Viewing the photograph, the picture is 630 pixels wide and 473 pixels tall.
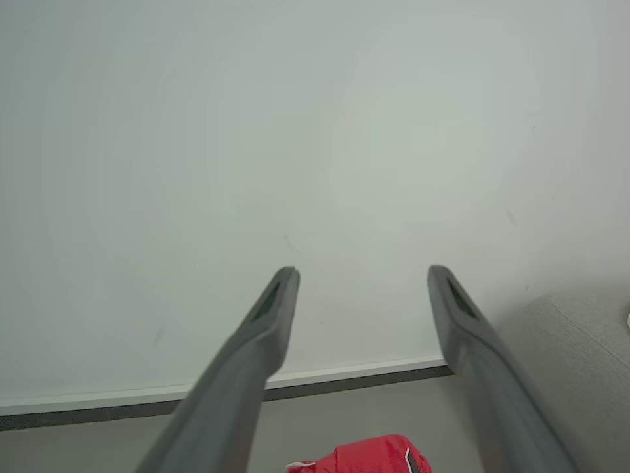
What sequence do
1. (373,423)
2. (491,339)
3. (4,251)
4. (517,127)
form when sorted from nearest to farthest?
(491,339), (4,251), (517,127), (373,423)

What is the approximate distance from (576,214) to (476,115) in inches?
14.30

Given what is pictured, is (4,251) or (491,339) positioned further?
(4,251)

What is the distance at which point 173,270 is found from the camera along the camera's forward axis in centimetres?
52.4

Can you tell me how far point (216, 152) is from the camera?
18.10 inches

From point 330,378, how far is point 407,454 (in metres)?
0.295

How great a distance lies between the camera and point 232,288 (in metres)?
0.557

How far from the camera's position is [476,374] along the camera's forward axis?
64mm

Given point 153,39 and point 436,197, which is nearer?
point 153,39

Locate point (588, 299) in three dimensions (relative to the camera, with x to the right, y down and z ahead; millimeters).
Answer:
(491, 112, 509)

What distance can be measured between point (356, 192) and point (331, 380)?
42.6 centimetres

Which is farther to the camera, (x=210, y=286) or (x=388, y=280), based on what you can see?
(x=388, y=280)

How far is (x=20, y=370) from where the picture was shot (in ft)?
1.801

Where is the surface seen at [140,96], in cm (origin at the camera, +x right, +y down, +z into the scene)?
(-21.2, -17.1, 41.8)

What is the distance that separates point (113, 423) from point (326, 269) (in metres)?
0.499

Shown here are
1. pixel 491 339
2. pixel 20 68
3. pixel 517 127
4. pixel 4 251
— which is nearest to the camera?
pixel 491 339

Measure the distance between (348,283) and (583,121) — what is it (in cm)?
53.2

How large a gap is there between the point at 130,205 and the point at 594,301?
30.25 inches

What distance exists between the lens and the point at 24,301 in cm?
50.2

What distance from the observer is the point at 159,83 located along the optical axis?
1.366 feet

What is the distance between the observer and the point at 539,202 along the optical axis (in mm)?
598

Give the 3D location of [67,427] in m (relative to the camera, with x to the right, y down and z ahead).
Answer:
(-0.453, 0.350, 0.601)

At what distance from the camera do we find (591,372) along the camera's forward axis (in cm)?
42.1
